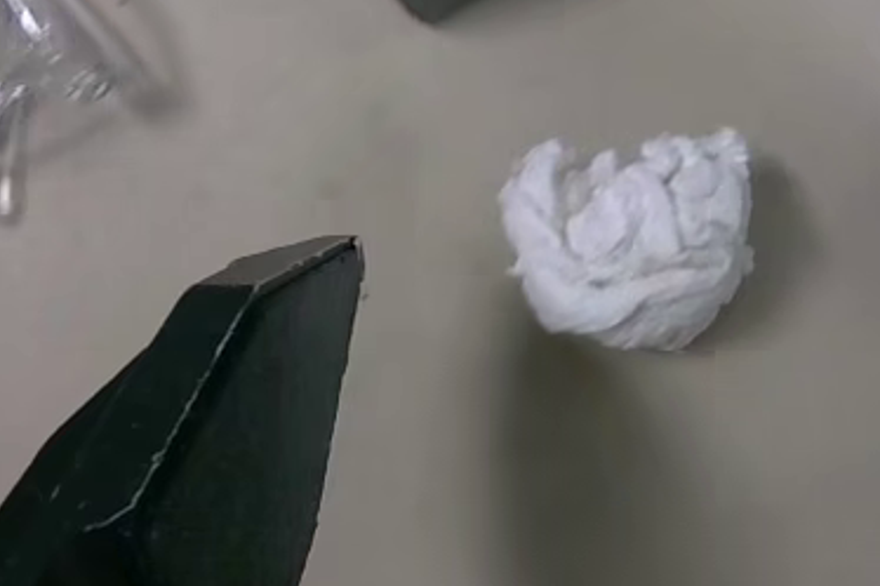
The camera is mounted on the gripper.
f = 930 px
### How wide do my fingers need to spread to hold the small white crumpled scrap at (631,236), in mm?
About 31 millimeters.

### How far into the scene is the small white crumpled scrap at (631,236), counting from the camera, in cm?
About 12.1 centimeters.

